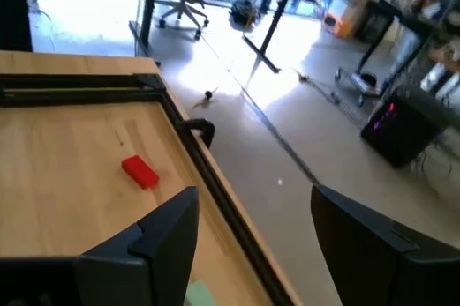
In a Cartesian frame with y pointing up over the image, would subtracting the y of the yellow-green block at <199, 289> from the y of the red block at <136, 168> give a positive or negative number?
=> Positive
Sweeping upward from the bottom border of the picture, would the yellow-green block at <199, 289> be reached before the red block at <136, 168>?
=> Yes
